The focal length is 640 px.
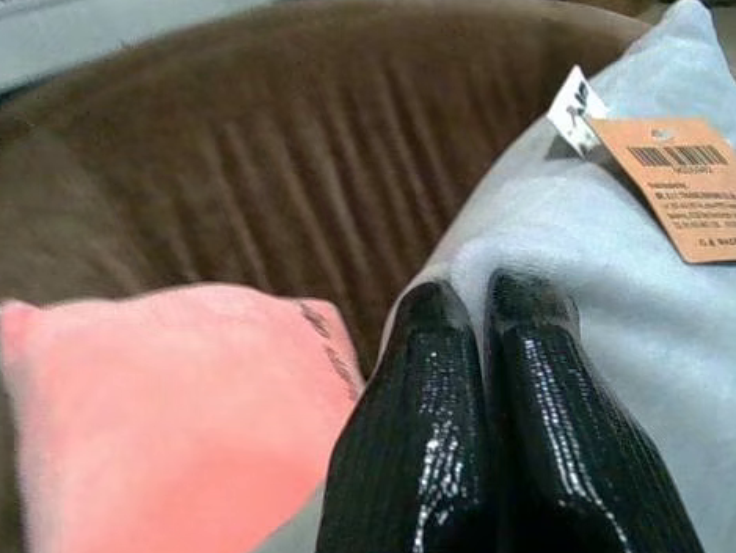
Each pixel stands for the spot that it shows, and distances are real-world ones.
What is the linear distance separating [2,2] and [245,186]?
559 mm

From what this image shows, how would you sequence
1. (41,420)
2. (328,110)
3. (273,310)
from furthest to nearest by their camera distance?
(328,110), (273,310), (41,420)

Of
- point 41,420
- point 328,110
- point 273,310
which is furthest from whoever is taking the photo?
point 328,110

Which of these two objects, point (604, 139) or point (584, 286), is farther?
point (604, 139)

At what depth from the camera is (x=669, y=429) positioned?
0.340 ft

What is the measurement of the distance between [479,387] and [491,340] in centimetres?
1.1

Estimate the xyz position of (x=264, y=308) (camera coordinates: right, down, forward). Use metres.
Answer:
(-0.084, 0.026, 0.538)

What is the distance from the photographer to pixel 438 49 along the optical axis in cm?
63.3

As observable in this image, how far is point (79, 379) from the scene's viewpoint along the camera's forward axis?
1.471 ft

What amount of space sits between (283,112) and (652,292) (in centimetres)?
55.1

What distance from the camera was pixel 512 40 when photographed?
2.059ft

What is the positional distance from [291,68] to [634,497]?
2.032 ft

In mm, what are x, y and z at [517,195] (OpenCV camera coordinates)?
(33, -18, 138)

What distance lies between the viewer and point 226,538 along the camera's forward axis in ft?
1.237

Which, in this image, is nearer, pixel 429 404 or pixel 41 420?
pixel 429 404

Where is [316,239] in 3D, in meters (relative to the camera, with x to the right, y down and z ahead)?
(-0.050, -0.036, 0.639)

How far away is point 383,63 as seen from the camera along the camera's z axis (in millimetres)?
634

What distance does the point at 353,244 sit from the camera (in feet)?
2.125

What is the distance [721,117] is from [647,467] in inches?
6.43

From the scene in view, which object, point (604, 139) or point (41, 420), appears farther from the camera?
point (41, 420)

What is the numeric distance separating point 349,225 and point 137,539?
0.352 meters

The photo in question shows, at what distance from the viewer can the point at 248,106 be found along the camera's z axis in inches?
24.29

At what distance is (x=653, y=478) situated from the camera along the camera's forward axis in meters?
0.061
